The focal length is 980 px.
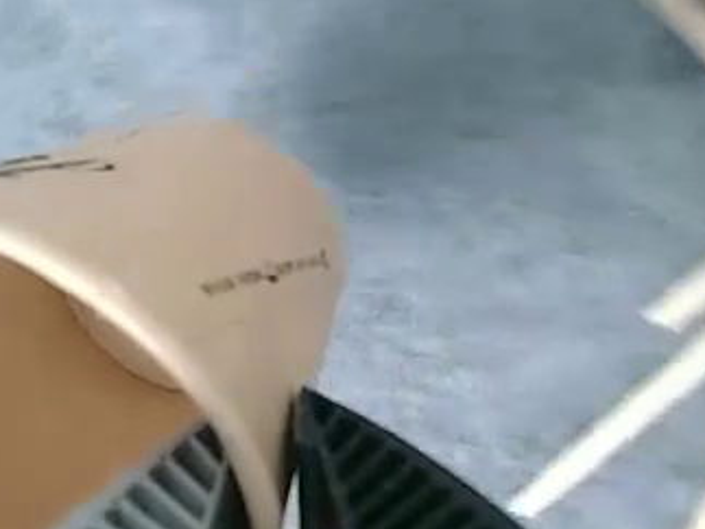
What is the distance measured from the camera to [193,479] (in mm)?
113

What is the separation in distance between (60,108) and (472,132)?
11.2cm

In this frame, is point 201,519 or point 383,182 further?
point 383,182

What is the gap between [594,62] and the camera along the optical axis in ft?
0.782

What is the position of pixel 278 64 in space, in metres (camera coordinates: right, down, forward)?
(-0.019, -0.051, 0.257)

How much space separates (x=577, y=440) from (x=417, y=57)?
10.5cm

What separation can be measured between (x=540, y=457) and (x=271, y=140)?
108mm

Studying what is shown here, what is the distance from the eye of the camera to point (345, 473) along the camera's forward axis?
0.114 m

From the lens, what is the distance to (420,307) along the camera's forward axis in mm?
254

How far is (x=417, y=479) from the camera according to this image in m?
0.110

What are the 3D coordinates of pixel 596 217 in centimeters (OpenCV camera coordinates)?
(6.0, -1.2, 24.2)

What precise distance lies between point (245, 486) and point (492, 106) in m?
0.155

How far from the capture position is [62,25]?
10.58 inches

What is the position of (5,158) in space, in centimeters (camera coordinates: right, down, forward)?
(-9.6, -2.9, 27.6)

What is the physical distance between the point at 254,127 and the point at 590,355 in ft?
0.343

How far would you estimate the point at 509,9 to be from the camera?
0.793 ft

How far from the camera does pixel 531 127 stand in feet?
0.798

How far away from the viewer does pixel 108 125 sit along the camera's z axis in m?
0.269

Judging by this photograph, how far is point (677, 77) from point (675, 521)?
0.110m

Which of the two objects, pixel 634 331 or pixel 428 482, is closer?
pixel 428 482

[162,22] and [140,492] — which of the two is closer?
[140,492]
